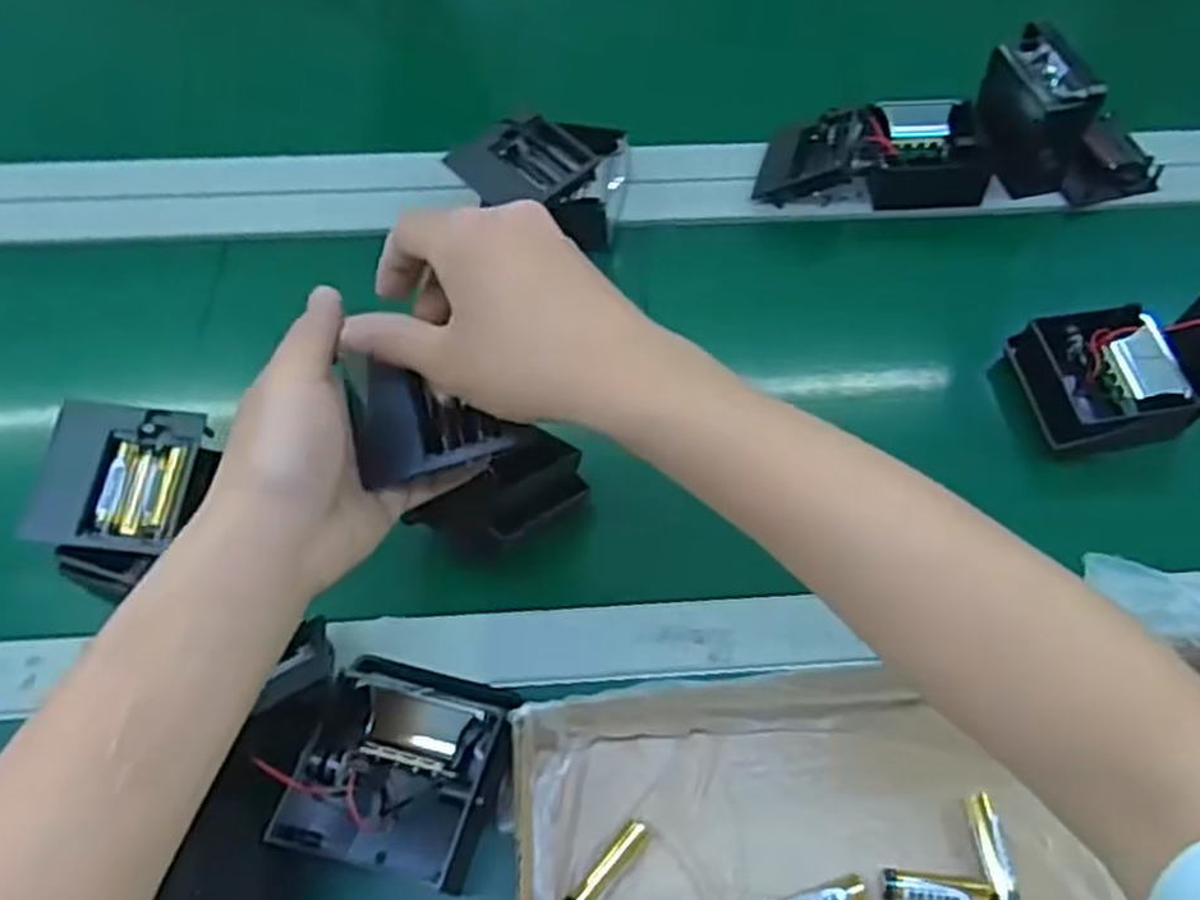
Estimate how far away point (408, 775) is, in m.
0.411
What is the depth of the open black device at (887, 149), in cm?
67.9
